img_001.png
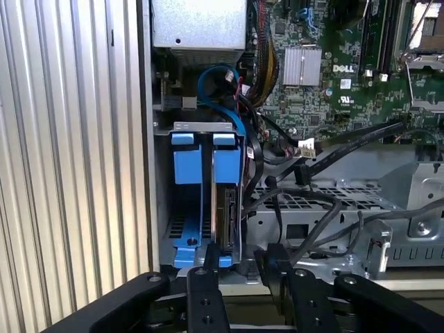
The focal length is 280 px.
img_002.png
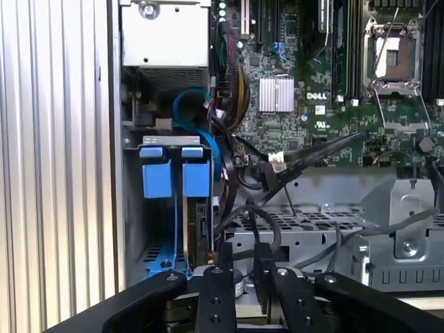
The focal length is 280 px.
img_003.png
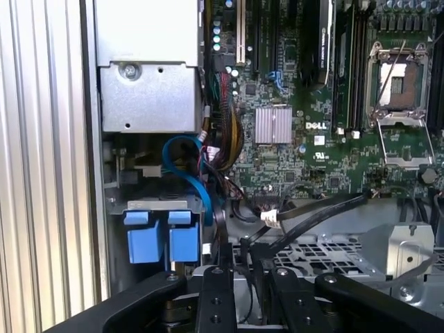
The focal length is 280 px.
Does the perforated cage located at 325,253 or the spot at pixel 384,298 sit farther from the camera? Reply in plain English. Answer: The perforated cage located at 325,253 is further.
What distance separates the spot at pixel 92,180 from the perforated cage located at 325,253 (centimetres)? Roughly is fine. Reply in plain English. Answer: Around 28 centimeters.
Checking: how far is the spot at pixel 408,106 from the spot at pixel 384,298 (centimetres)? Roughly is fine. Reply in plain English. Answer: That's roughly 32 centimeters.
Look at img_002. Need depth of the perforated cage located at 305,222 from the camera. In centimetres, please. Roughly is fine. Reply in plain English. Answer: 32 centimeters or so.
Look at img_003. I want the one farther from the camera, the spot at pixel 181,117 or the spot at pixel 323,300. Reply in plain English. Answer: The spot at pixel 181,117 is more distant.
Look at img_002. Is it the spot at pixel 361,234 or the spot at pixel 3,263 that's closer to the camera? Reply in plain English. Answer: The nearer one is the spot at pixel 361,234.
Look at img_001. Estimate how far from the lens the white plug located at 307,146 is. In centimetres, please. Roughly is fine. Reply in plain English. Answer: Roughly 23 centimeters.
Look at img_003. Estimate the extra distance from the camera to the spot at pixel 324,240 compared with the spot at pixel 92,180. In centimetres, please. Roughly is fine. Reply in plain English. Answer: Approximately 18 centimeters.
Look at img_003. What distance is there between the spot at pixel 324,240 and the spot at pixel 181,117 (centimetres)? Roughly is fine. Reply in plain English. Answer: Just about 28 centimeters.
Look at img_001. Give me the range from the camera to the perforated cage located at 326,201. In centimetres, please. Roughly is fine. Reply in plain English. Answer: The depth is 31 centimeters.
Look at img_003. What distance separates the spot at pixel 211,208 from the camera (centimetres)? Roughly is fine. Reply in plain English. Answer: Close to 25 centimeters.
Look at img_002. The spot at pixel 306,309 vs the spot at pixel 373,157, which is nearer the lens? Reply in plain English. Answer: The nearer one is the spot at pixel 306,309.
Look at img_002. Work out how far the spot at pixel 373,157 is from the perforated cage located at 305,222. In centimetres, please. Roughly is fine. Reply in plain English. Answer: About 14 centimeters, straight-line.
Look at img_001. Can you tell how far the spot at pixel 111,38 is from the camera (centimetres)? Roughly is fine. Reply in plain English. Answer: Its depth is about 33 centimeters.
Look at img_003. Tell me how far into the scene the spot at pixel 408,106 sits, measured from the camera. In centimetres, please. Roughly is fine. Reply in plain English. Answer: Maybe 34 centimeters.
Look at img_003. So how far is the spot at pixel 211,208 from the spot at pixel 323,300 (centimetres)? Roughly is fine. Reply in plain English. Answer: It's about 15 centimeters.
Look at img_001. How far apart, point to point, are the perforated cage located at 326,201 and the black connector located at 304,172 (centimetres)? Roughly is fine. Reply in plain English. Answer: Looks like 14 centimeters.
